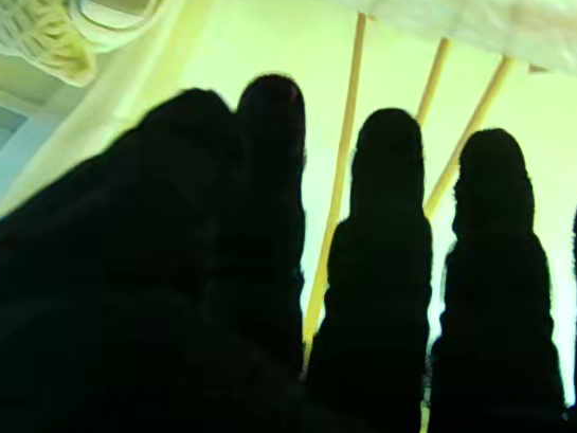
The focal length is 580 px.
- farthest of the spot at (14, 183) and the spot at (556, 224): The spot at (14, 183).
- farthest of the spot at (510, 276) and the spot at (35, 13): The spot at (35, 13).
- farthest of the spot at (67, 37) and the spot at (360, 29): The spot at (67, 37).
- the spot at (556, 224) ↔ the spot at (67, 37) distance: 59 cm.
